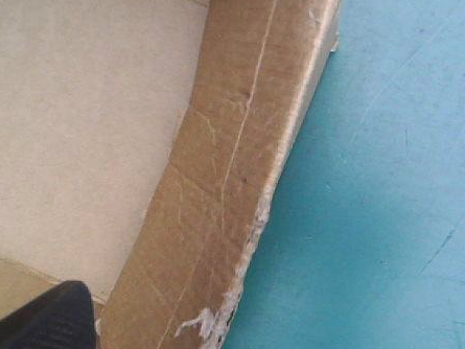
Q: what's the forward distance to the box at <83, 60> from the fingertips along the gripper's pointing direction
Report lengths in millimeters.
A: 180 millimeters more.
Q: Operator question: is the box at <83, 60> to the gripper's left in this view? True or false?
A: True
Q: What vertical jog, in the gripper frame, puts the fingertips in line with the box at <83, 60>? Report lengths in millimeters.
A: Shift 37 millimeters up.
